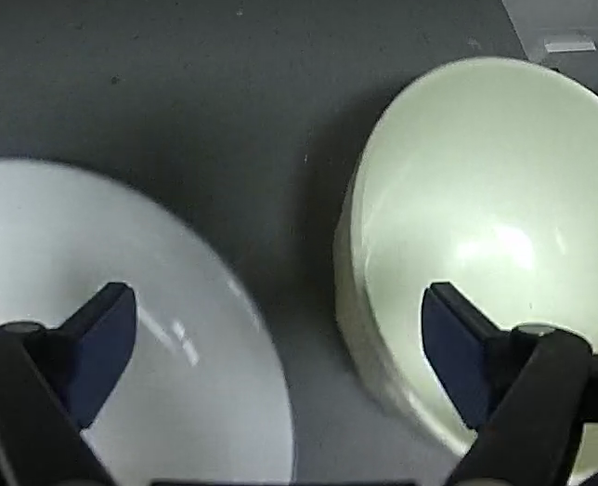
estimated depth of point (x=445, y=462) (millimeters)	268
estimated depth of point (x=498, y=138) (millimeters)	263
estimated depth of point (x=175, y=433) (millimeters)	228
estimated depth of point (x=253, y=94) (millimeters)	291
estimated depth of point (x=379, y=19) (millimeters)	327
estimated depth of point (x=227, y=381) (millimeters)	225
